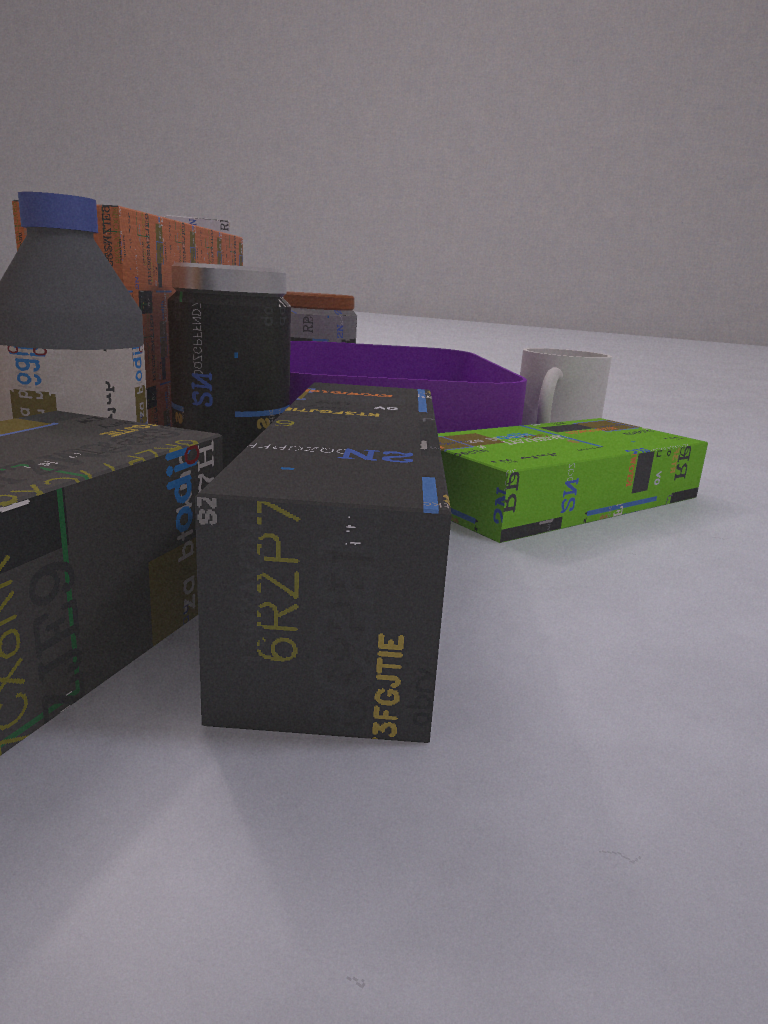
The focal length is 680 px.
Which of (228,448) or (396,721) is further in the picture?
(228,448)

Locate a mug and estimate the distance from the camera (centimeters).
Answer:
[571, 385], 52.5 centimeters

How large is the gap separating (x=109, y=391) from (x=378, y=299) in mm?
2978

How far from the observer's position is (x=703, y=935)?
13.8 centimetres

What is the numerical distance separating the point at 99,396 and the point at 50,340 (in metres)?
0.03

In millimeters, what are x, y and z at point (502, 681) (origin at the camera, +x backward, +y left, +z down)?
(-223, -39, 56)

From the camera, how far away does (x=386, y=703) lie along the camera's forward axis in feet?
0.61

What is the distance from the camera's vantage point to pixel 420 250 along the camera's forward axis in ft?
9.72

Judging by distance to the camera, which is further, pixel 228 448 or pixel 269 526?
pixel 228 448

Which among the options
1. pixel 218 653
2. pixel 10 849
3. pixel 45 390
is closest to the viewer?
pixel 10 849

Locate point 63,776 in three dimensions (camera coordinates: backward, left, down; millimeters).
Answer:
(-170, 80, 66)

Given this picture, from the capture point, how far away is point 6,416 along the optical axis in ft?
0.95

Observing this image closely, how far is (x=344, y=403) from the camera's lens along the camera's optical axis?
31.1cm

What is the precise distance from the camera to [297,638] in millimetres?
181

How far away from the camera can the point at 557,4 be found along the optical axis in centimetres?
247.1

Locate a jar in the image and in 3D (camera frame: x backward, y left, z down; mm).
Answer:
[228,350], at (-365, 84, -87)

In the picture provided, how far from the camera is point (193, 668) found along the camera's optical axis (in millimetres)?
220

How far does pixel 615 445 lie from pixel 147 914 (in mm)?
353

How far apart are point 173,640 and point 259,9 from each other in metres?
3.69
